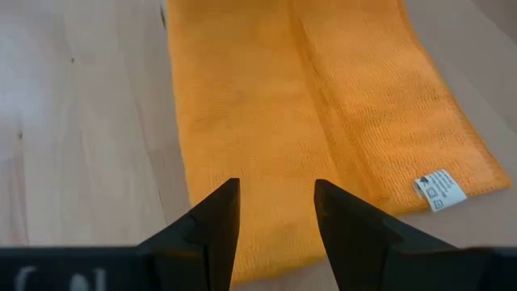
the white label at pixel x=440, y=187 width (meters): 0.023
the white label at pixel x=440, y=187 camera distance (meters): 0.163
